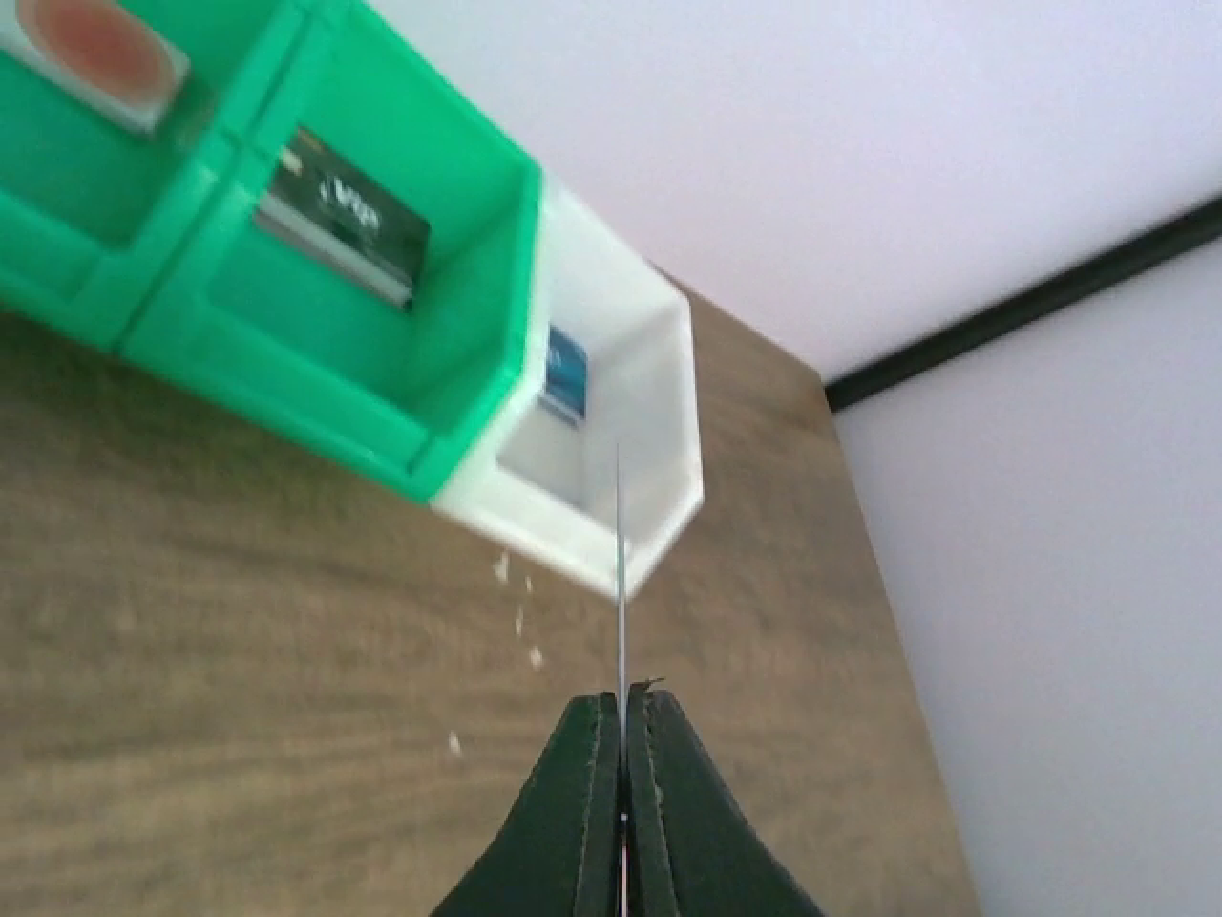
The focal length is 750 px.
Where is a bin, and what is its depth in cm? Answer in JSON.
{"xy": [316, 373], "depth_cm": 26.4}
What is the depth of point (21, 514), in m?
0.221
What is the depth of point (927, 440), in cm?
80.0
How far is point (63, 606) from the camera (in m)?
0.220
